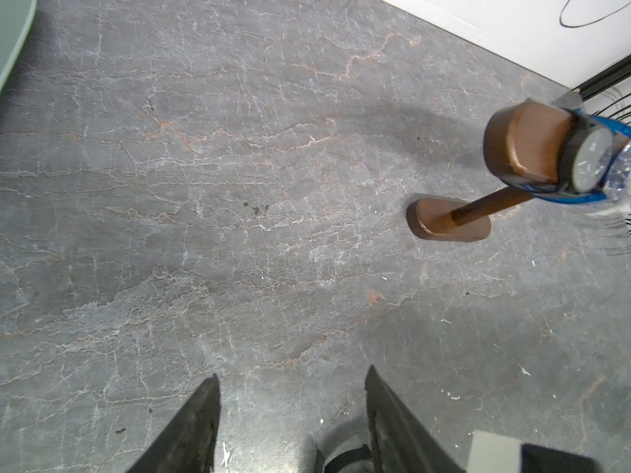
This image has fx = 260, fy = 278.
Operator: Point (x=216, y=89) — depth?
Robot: Approx. 26.3 cm.
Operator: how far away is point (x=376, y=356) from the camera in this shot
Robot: Approx. 26.6 cm.
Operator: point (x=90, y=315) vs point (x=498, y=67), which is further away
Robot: Point (x=498, y=67).
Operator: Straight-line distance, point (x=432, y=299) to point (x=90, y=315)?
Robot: Approx. 32.7 cm.
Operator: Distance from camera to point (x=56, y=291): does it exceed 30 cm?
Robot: No.
